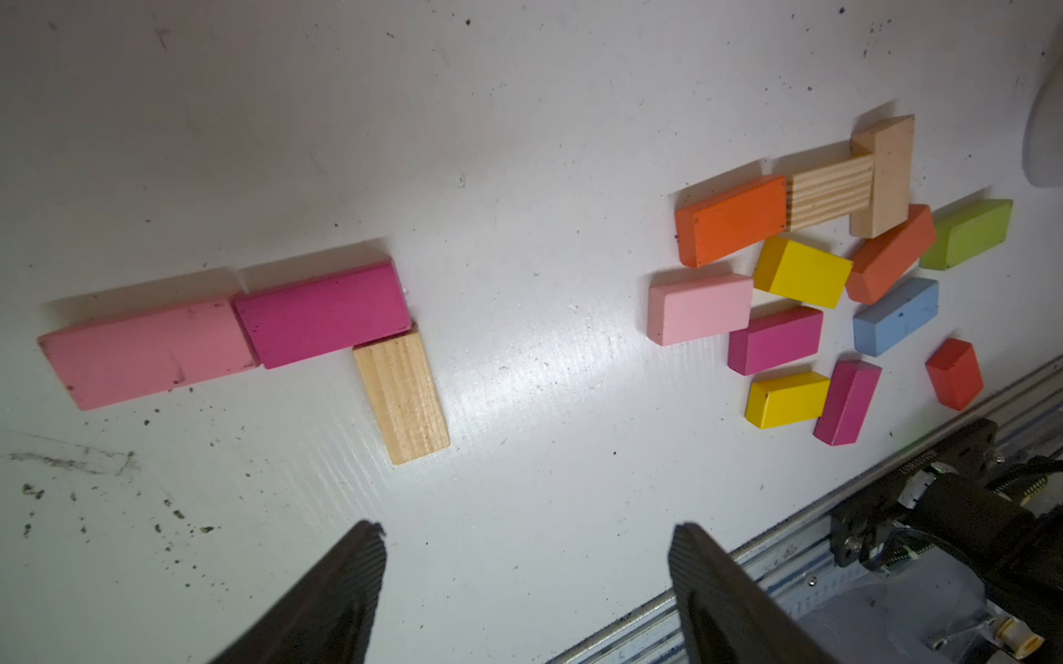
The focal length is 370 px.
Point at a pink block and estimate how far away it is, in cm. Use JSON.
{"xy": [119, 361], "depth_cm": 13.6}
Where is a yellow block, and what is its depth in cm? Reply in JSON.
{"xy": [788, 399], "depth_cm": 25.2}
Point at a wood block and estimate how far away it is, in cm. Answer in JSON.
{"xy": [728, 222], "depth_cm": 19.5}
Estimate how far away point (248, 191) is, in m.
0.145
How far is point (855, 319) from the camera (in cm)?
26.6
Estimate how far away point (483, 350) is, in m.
0.192
